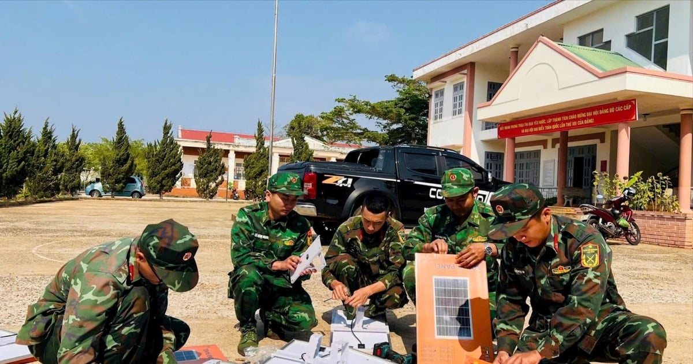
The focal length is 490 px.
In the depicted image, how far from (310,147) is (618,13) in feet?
86.8

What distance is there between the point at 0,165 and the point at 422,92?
20540 mm

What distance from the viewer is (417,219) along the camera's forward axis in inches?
321

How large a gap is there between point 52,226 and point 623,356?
10.8 metres

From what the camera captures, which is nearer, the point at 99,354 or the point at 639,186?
the point at 99,354

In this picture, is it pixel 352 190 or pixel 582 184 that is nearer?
pixel 352 190

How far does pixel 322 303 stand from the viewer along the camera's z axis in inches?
186

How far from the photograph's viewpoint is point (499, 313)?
2.66m

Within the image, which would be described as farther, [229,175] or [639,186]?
[229,175]

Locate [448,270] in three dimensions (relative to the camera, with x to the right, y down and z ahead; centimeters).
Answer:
(64, 55, 304)

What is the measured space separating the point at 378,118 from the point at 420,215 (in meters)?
21.6

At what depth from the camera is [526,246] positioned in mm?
2551

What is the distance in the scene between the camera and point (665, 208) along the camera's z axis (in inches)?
449

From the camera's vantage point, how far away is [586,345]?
8.12 ft

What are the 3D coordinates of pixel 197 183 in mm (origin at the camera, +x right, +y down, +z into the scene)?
(-8856, 86, 28906)

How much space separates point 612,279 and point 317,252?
1719mm

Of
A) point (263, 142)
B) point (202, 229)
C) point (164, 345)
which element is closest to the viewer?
point (164, 345)

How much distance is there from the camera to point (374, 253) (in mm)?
3863

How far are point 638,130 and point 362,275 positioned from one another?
55.0 feet

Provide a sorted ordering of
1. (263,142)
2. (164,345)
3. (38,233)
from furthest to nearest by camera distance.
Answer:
1. (263,142)
2. (38,233)
3. (164,345)

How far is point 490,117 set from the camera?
16.9 meters

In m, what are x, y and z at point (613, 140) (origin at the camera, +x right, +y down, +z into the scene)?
(9.12, -1.43, 16.64)

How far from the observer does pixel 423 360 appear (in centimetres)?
271
